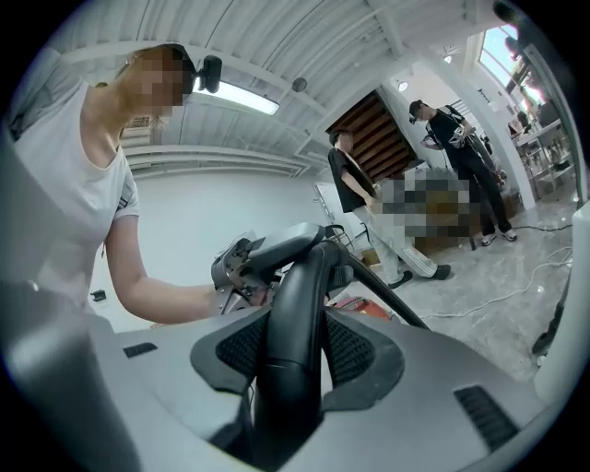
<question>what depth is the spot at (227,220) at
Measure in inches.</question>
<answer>Roughly 78.9 inches.</answer>
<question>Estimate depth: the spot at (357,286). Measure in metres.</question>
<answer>Roughly 1.710 metres.</answer>
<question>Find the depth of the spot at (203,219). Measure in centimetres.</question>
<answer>Roughly 177.5 centimetres.</answer>
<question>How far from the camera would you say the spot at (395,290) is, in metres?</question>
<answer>Roughly 1.138 metres.</answer>
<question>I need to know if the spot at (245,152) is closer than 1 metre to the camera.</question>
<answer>No.</answer>
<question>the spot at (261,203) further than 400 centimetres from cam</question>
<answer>No.</answer>
